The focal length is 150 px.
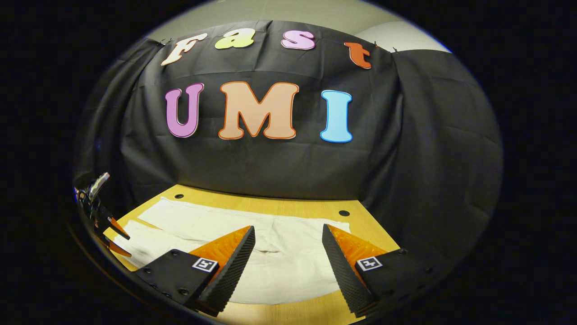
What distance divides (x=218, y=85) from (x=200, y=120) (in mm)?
220

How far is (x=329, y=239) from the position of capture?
129 mm

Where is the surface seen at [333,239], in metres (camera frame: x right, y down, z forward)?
(0.043, 0.080, 0.120)

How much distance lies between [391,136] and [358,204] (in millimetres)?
483

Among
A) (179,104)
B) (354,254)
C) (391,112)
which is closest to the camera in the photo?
(354,254)

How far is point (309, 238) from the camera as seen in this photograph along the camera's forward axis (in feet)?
1.516

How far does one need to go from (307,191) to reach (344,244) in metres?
0.651

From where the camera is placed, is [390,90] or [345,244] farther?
[390,90]

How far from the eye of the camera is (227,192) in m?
0.760

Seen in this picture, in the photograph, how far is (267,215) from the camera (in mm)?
588

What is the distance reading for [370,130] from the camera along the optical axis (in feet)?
2.180

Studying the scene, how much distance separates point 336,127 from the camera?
66.5 centimetres

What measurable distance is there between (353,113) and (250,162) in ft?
1.950

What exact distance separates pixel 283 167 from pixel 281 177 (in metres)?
0.060

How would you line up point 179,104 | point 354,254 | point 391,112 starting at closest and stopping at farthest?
point 354,254, point 179,104, point 391,112

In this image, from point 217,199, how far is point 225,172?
0.558 ft

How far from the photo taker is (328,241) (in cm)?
12.8

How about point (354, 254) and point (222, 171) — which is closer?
point (354, 254)

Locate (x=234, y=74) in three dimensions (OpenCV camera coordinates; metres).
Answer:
(-0.272, -0.525, 0.553)

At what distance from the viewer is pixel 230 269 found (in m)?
0.070

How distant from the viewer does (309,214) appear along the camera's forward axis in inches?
25.00

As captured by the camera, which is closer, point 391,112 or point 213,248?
point 213,248

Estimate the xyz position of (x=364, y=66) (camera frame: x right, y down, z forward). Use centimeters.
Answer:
(46.8, -70.7, 59.8)
